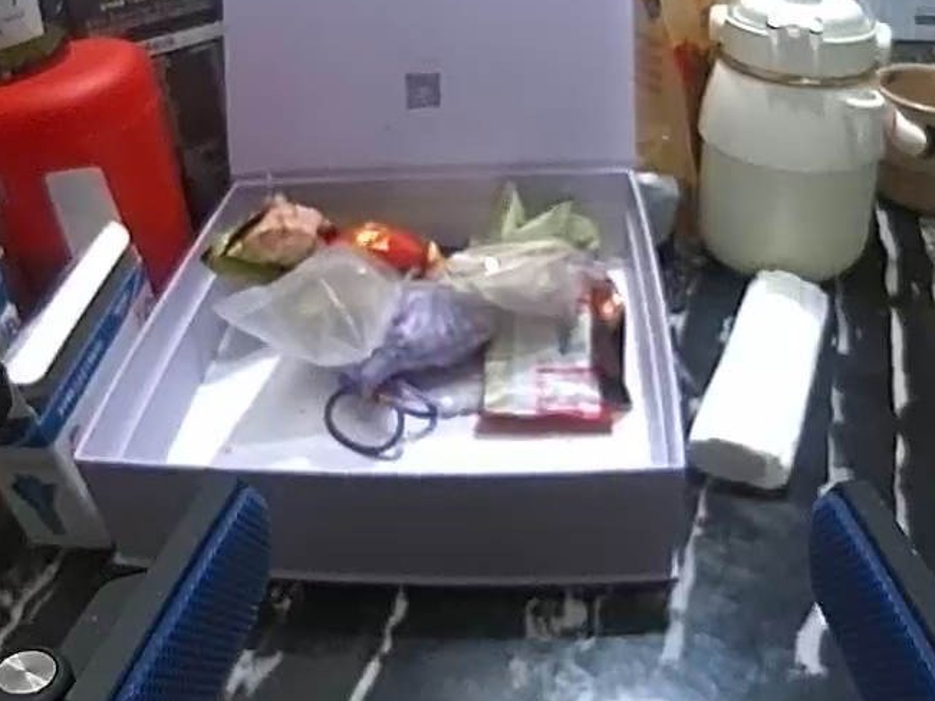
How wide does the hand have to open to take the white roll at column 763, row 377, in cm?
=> 4.3
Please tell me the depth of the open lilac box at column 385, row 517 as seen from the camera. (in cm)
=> 29.2
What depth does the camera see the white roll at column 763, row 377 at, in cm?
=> 37.7
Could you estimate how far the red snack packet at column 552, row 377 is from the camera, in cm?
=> 39.1
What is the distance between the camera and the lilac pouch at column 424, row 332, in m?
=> 0.392
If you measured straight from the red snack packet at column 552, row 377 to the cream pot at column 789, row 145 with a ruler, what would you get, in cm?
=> 15.9
